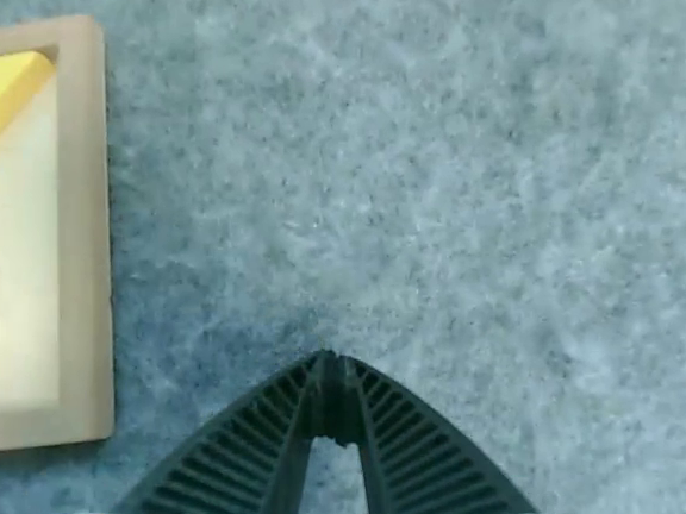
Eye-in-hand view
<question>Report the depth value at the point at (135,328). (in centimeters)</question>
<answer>14.9 centimeters</answer>
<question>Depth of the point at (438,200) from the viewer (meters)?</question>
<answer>0.145 meters</answer>
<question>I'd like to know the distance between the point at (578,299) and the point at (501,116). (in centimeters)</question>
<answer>5.4 centimeters</answer>
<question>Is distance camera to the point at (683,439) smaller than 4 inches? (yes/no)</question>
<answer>no</answer>
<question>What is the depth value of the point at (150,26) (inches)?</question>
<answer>6.6 inches</answer>
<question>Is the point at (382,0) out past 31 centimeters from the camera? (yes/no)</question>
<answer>no</answer>
